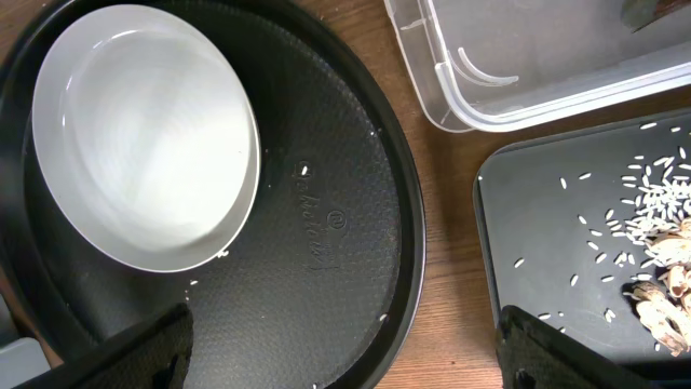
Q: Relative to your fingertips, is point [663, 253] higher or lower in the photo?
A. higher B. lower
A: A. higher
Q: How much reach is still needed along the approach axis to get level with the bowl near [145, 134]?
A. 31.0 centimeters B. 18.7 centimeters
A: B. 18.7 centimeters
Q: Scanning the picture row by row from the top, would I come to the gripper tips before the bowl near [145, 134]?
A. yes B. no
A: B. no
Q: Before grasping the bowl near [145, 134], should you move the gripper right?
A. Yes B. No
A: B. No
